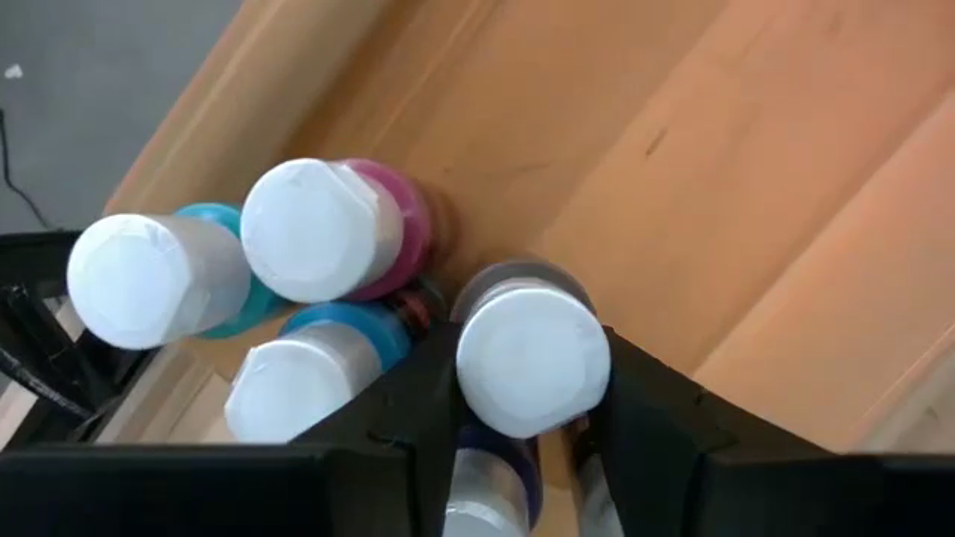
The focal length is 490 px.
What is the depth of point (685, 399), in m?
0.072
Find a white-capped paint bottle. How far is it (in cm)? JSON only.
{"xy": [531, 358], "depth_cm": 8.3}
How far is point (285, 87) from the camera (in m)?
0.155
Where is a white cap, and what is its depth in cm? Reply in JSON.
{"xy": [323, 231], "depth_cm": 8.5}
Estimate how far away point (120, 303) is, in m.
0.089
